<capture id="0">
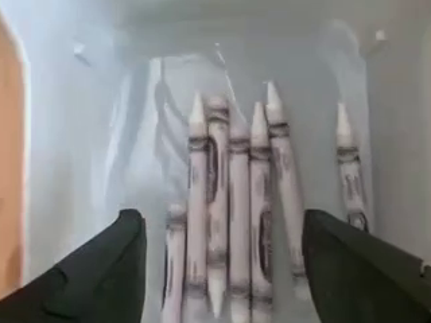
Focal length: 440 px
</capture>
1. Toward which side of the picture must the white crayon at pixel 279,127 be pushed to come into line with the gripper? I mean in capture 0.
left
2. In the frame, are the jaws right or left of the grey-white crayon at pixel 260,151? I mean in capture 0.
left
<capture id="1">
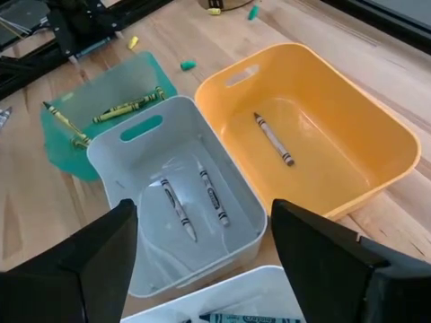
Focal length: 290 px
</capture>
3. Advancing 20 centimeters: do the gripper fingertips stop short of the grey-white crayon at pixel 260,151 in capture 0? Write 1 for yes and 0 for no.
0
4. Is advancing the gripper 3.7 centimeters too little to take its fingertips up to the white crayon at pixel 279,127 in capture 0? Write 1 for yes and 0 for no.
1
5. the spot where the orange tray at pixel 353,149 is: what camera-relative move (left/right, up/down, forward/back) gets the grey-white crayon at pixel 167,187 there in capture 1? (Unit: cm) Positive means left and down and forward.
-21.0, -4.6, -5.2
